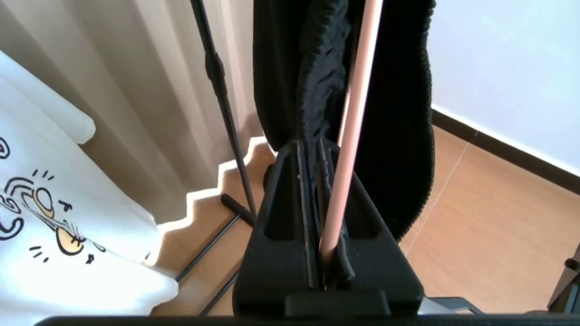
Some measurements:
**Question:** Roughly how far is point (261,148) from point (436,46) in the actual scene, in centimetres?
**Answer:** I'd say 91.8 cm.

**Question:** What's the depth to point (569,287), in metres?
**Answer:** Somewhere near 0.280 m.

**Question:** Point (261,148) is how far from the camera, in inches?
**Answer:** 58.2 in, roughly.

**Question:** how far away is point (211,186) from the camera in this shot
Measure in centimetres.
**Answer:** Somewhere near 130.0 cm.

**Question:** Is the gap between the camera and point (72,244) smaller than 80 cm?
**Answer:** yes

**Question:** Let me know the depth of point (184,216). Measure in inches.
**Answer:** It's roughly 48.9 in from the lens.

